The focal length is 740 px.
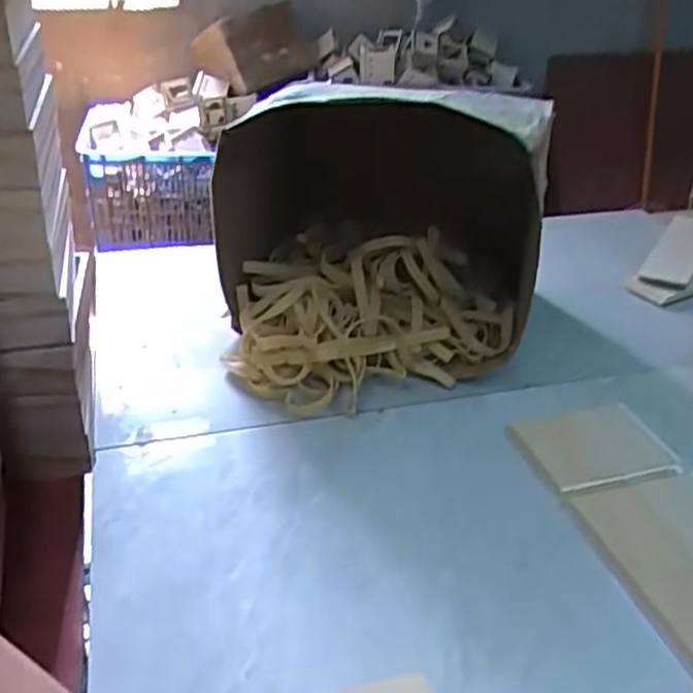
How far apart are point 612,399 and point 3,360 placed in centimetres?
65.6

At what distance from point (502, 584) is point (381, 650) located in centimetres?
9.9

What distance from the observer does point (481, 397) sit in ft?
2.284

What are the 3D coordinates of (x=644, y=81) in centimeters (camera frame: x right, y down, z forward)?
(99.2, -88.2, 247.2)

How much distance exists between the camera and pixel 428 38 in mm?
1951

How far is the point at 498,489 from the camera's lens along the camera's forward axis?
1.907 feet

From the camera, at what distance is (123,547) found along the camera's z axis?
524 mm

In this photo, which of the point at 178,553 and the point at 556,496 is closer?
the point at 178,553

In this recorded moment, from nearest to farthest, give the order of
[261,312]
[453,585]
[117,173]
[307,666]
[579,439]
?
[307,666] < [453,585] < [579,439] < [261,312] < [117,173]

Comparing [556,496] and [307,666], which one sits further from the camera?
[556,496]

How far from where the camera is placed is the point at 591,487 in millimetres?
583

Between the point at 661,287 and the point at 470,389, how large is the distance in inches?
12.96

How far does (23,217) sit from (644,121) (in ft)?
7.636

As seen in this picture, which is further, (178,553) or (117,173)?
(117,173)

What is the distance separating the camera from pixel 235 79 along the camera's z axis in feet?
6.772

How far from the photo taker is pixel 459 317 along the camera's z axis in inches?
29.03

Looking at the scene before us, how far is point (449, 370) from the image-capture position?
719 mm

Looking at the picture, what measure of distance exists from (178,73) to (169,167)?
0.350 m

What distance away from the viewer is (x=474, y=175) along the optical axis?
31.68 inches

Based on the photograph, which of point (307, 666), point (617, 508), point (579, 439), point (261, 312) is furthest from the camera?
point (261, 312)

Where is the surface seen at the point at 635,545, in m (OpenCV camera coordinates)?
(0.210, 0.144, 0.537)

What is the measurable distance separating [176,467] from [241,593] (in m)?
0.151

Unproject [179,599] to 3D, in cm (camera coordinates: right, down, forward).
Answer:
(-10.8, 16.4, 48.0)
